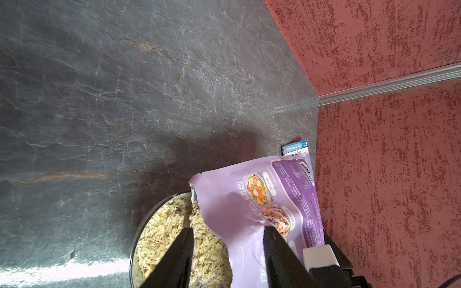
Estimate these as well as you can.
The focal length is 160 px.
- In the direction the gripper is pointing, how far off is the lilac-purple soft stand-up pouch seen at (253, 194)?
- 4 inches.
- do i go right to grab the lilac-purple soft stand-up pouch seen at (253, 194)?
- Yep.
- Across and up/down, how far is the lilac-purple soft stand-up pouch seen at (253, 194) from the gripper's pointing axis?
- Right 1 inch and down 2 inches.
